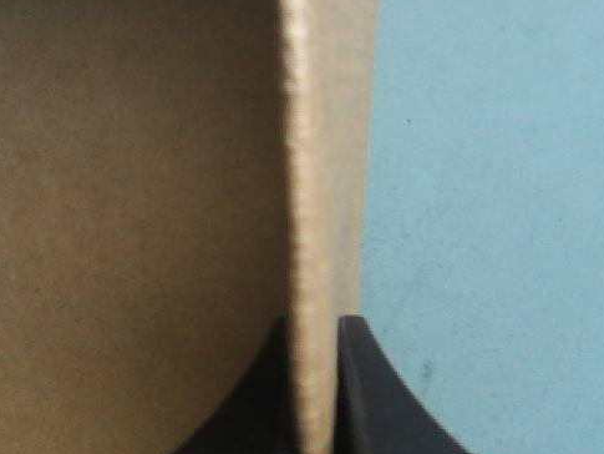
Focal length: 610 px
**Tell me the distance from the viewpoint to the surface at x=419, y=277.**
around 359 mm

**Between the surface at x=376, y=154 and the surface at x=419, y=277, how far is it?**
around 77 mm

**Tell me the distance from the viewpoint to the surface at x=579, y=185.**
around 373 mm

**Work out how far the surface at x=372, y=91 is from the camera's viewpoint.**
around 373 mm

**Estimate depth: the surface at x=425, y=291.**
around 358 mm

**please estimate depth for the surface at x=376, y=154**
around 368 mm

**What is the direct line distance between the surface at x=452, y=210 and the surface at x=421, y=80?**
around 83 mm

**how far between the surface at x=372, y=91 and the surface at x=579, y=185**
around 138 mm

